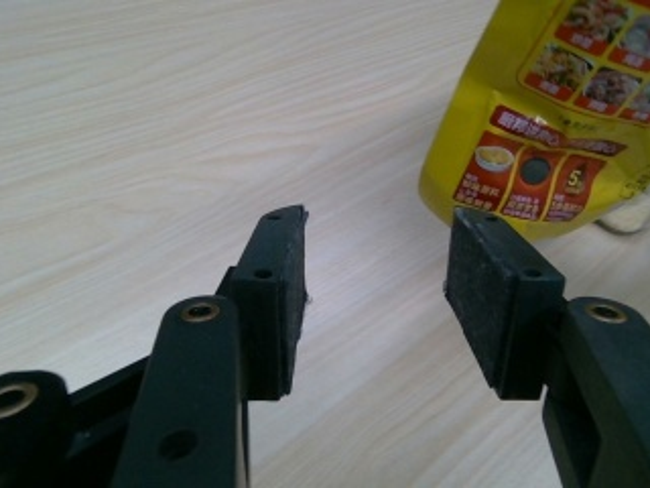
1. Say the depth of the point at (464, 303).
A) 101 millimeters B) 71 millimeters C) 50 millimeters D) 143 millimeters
A) 101 millimeters
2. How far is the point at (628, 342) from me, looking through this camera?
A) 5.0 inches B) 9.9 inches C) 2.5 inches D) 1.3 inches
C) 2.5 inches
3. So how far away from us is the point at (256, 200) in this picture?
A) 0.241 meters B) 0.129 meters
A) 0.241 meters
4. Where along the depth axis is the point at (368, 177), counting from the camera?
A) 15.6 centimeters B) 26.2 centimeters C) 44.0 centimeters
B) 26.2 centimeters
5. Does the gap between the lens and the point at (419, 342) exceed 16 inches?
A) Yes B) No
B) No
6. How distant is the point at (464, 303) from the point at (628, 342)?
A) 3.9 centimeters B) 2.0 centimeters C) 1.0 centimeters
A) 3.9 centimeters
